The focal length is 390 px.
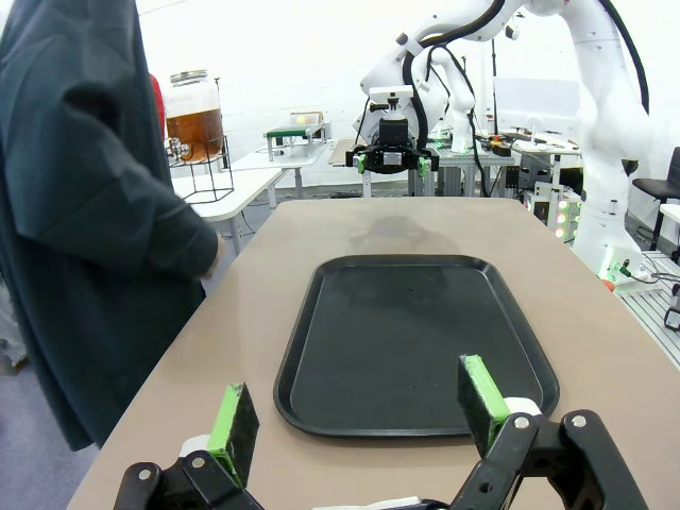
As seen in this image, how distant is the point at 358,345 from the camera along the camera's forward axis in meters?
0.413

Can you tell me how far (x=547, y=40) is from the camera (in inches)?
112.40

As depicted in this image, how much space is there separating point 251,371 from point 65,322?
0.250 meters

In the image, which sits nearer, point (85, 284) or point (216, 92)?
point (85, 284)

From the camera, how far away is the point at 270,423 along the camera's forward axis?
31.7 cm

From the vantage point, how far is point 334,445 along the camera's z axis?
0.292 meters

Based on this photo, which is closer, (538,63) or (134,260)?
(134,260)

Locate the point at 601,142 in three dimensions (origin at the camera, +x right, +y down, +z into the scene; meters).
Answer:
(0.536, -0.243, 0.638)

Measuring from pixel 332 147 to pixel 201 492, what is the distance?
11.238ft

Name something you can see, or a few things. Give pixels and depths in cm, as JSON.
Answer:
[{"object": "jar", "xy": [194, 118], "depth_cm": 94.0}]

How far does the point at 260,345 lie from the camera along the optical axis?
0.423 meters

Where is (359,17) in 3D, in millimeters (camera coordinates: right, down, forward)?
(173, -2287, 3114)

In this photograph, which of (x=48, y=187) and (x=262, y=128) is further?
(x=262, y=128)

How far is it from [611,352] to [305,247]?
50.4 cm

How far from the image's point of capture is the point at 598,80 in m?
0.579

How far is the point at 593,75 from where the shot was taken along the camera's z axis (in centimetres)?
58.7

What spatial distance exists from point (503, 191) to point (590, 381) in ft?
7.686

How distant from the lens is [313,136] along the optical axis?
275.3 cm
